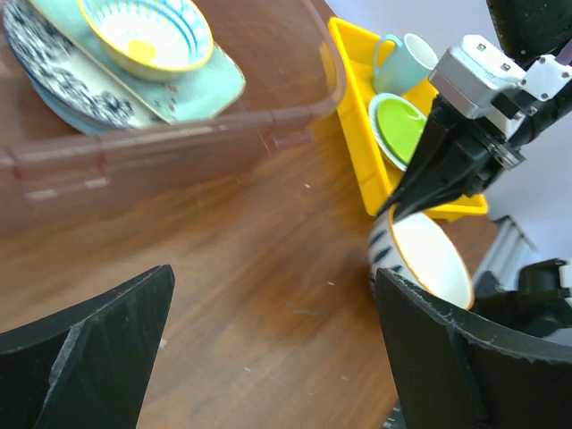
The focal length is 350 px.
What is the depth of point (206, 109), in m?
0.382
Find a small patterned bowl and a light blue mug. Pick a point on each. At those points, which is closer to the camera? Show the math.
Small patterned bowl: at (157, 39), depth ≈ 37.7 cm
Light blue mug: at (412, 60), depth ≈ 60.7 cm
Depths: 37.7 < 60.7
Answer: small patterned bowl
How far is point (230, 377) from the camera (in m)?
0.339
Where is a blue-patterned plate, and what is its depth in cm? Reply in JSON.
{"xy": [46, 54], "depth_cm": 32.8}
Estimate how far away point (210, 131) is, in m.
0.253
